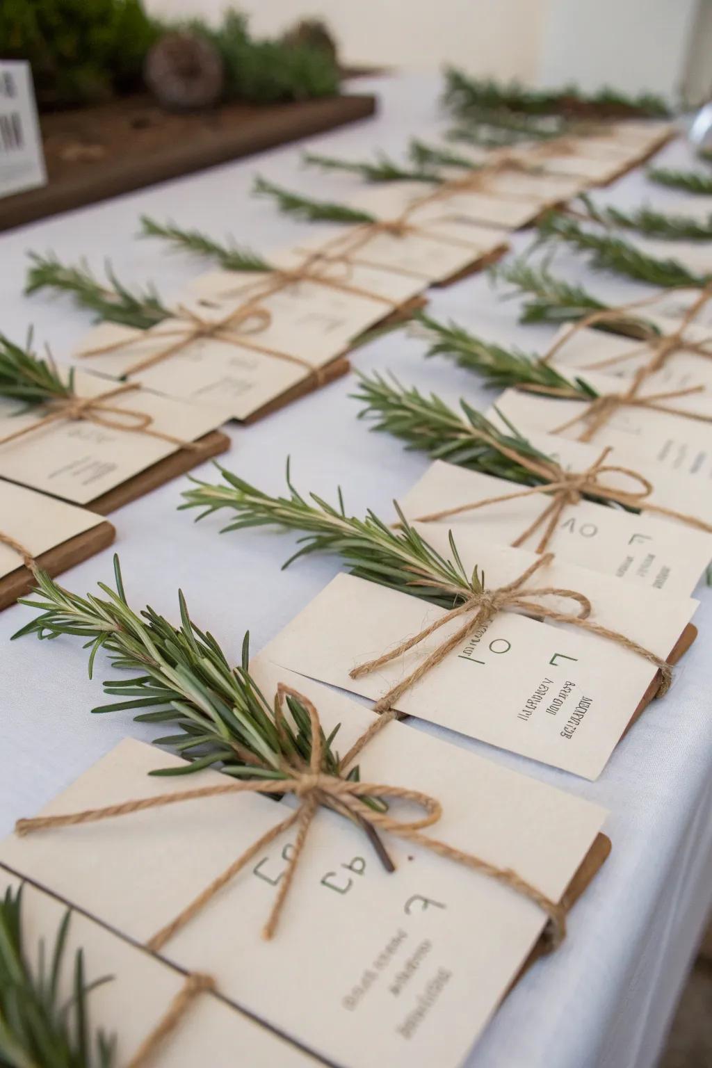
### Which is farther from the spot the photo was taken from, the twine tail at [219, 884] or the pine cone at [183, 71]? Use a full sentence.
When the twine tail at [219, 884] and the pine cone at [183, 71] are compared by camera distance, the farther is the pine cone.

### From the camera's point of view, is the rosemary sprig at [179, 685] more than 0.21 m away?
yes

